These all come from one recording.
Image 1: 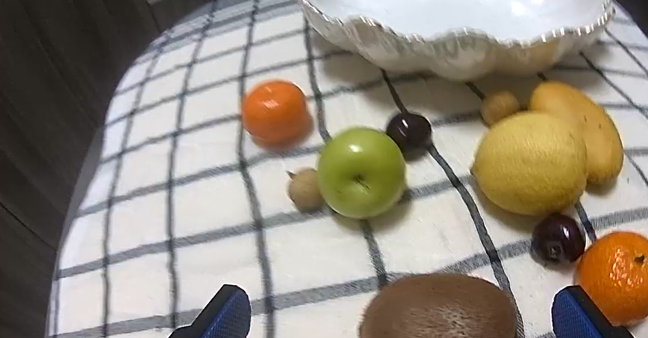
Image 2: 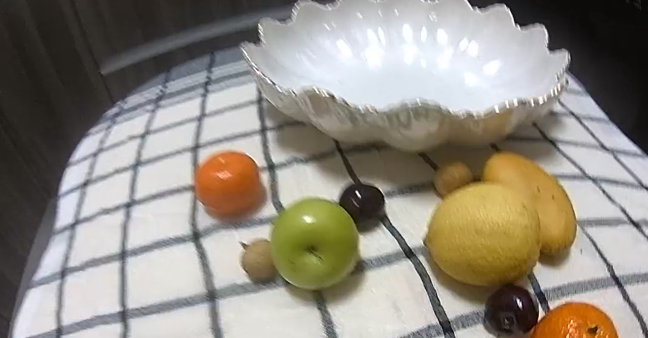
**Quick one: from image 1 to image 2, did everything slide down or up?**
Down.

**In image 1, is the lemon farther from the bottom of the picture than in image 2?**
Yes.

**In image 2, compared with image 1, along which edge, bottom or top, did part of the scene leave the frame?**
Bottom.

